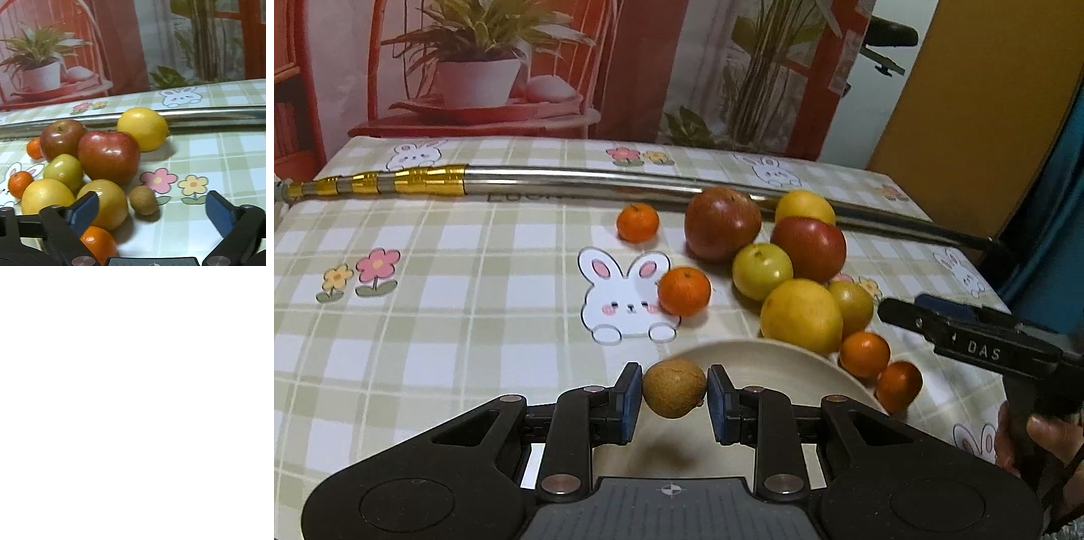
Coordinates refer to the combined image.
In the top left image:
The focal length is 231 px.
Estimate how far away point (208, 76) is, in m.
0.639
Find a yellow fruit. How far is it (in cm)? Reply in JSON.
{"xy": [108, 204], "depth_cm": 18.2}
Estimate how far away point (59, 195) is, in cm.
19.1
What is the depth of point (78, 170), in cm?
24.2
